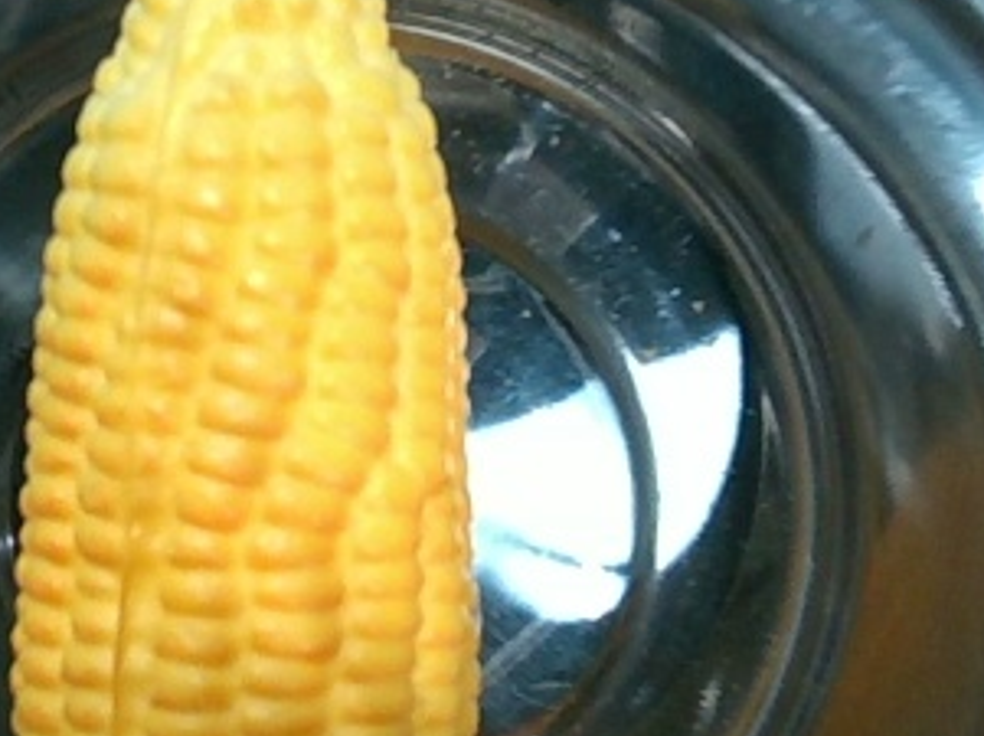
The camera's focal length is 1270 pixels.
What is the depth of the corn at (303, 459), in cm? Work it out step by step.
Real size ≈ 4.0 cm
Edge pixels: (31, 459), (462, 459)
Apparent size = 462 − 31 = 431 px
Distance from the camera = focal length × real size ÷ apparent size = 1270 × 4.0 ÷ 431 = 11.8 cm
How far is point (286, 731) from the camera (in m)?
0.111
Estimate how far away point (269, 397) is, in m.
0.110
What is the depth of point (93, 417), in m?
0.115
